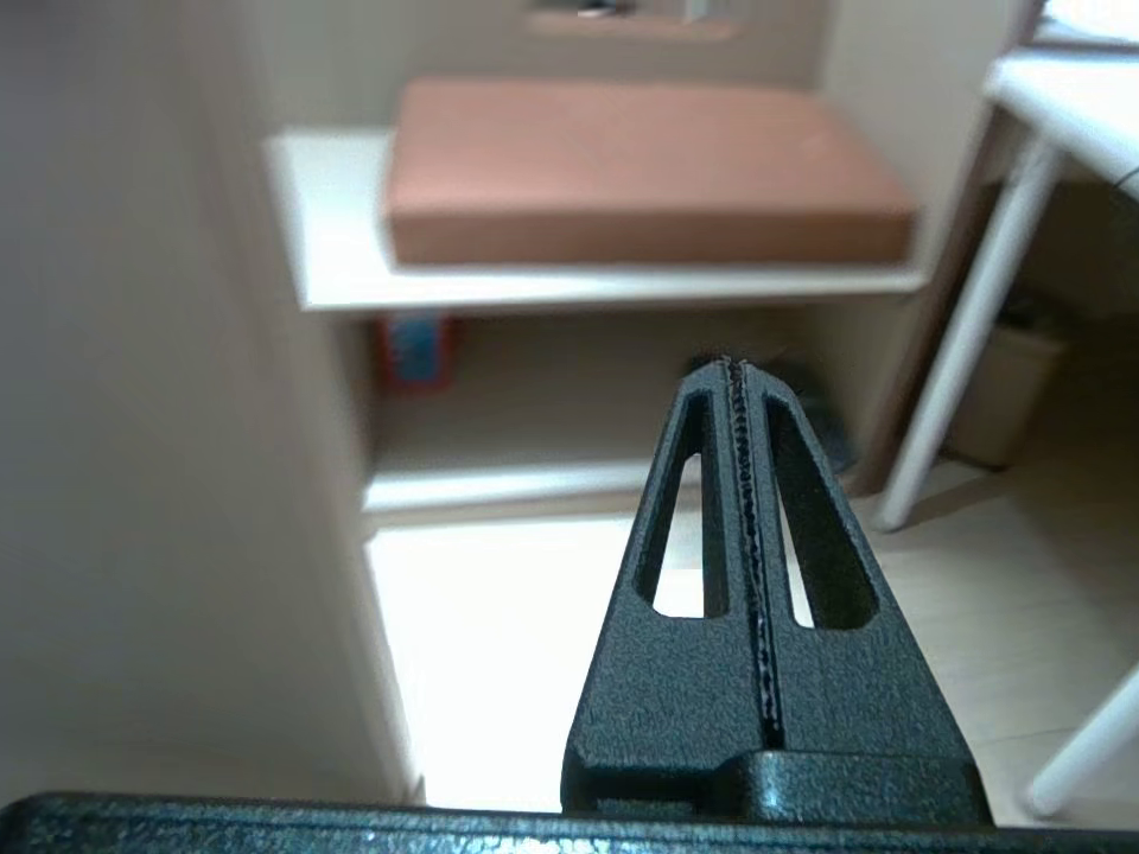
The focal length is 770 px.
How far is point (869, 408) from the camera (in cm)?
125.5
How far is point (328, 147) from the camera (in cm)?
114.0
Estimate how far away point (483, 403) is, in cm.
131.8
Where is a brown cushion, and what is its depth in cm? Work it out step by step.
Position in the image: (551, 170)
Endpoints: (389, 171), (890, 170)
Size in pixels = sqrt((890 - 389)^2 + (171 - 170)^2) = 501 px
True size: about 69.8 cm
Depth = focal length * true size / size in pixels = 770 * 69.8 / 501 = 107.3 cm
